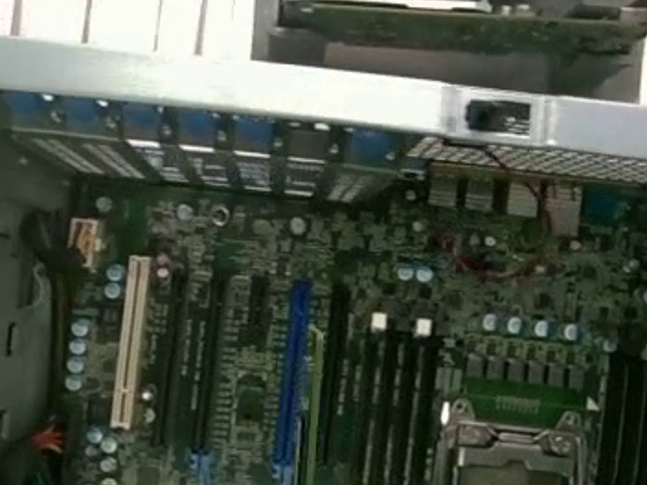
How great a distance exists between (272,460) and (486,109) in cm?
20.9

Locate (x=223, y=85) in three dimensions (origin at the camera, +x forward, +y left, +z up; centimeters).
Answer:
(22.1, 3.1, 4.8)

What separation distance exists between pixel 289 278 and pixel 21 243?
0.132 metres

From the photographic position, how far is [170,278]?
1.179 feet

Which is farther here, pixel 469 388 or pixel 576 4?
pixel 576 4

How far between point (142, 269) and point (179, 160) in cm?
7.6

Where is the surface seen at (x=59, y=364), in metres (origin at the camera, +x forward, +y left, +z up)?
(0.355, 0.134, -0.062)

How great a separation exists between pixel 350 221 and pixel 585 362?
140 mm

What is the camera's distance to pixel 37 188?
31.2 cm

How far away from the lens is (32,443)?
1.003 feet

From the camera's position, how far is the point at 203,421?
352 mm

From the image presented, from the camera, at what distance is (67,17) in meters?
0.389

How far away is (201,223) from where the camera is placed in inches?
14.52

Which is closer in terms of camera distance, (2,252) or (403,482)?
(2,252)

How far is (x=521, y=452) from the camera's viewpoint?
36.3 centimetres

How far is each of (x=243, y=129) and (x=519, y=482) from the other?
23.2 cm

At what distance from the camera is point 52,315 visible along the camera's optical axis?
35.2cm

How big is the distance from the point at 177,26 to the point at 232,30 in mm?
30

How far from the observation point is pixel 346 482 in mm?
363

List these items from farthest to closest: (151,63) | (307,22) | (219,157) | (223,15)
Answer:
(223,15) > (307,22) > (219,157) > (151,63)

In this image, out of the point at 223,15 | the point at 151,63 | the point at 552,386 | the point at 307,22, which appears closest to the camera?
the point at 151,63

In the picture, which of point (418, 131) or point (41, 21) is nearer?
point (418, 131)

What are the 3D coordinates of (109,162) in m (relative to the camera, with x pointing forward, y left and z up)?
(0.316, 0.095, 0.035)
